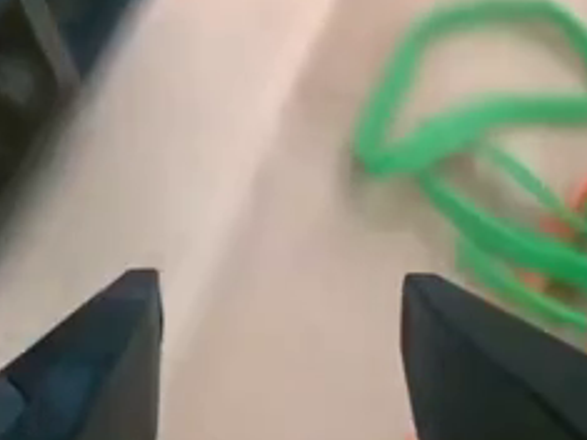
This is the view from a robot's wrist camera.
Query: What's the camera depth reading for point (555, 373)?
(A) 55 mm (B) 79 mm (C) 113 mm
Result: B
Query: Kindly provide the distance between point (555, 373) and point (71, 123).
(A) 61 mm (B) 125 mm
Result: B
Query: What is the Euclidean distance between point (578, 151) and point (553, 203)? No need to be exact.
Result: 16 mm
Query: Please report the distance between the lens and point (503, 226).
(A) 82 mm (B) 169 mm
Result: B
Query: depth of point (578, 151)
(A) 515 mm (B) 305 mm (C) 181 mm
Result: C
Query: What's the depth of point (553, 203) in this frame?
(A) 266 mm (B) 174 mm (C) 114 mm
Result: B
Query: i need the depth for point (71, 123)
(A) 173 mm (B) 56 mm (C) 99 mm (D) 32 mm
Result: A
